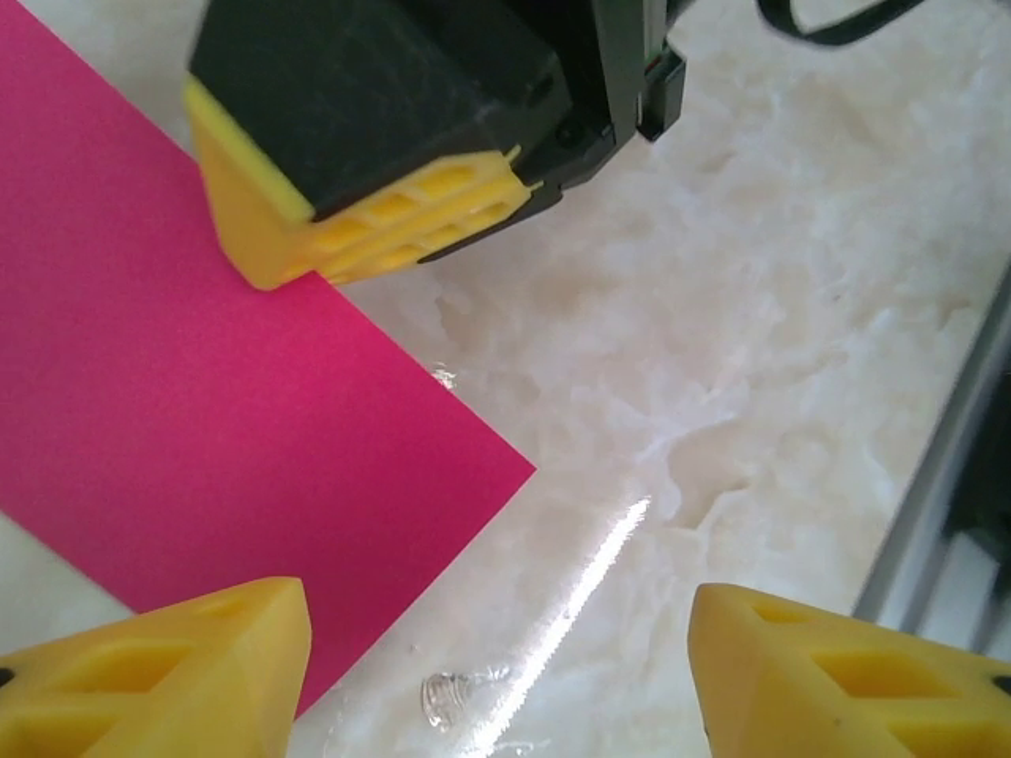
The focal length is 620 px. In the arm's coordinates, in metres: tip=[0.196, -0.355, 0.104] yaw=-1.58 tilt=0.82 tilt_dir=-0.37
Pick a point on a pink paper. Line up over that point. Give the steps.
Pink paper: pixel (209, 433)
Where the gripper would land: (415, 598)
Gap right in the picture ≈ -0.048 m
Gap up in the picture ≈ 0.036 m
Picture right, in the arm's axes = (cos(yaw), sin(yaw)) = (cos(-1.58), sin(-1.58)) = (-0.009, -1.000)
Picture up, in the arm's axes = (-sin(yaw), cos(yaw)) = (1.000, -0.009)
Move = gap right * picture right + gap up * picture up = -0.048 * (-0.009, -1.000) + 0.036 * (1.000, -0.009) = (0.036, 0.048) m
Target = tip + move = (0.196, -0.355) + (0.036, 0.048) = (0.232, -0.307) m
Distance to move = sqrt(0.036^2 + 0.048^2) = 0.060 m
Lined up before moving (within 0.02 m)? 0.060 >= 0.02, so no
